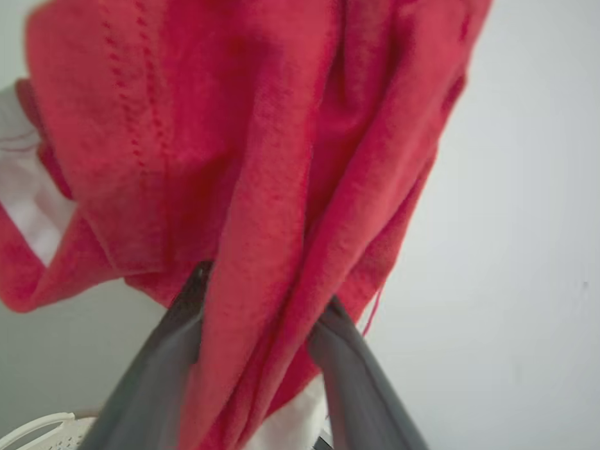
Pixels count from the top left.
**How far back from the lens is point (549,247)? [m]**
around 0.495 meters

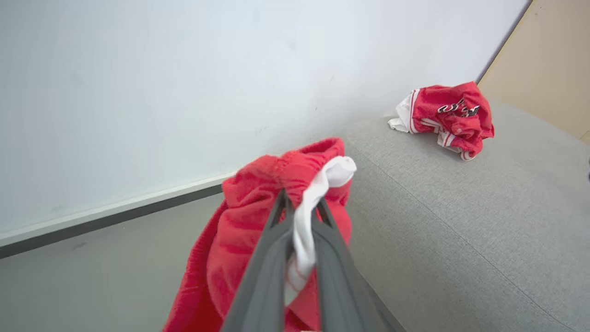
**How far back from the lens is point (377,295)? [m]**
around 0.482 meters

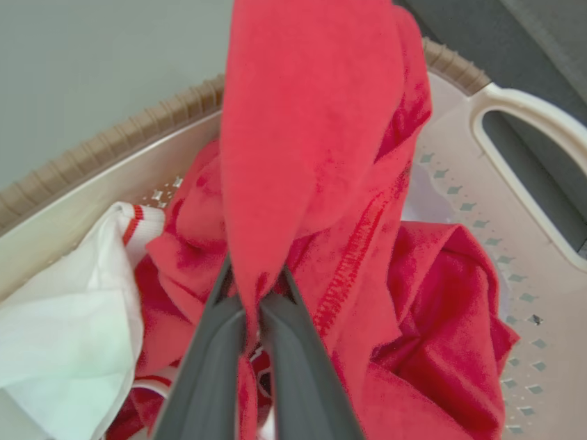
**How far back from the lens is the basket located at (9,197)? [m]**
around 0.112 meters

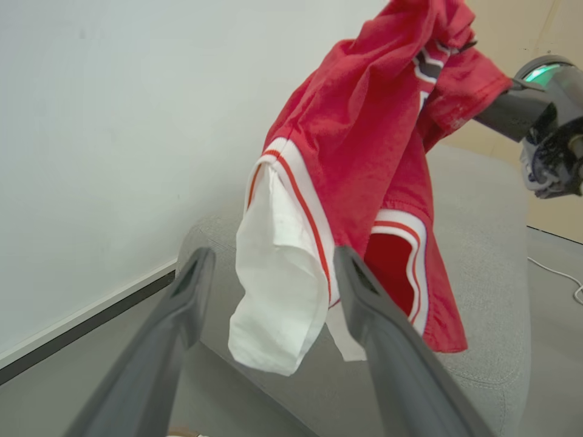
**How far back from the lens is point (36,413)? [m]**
around 0.498 meters

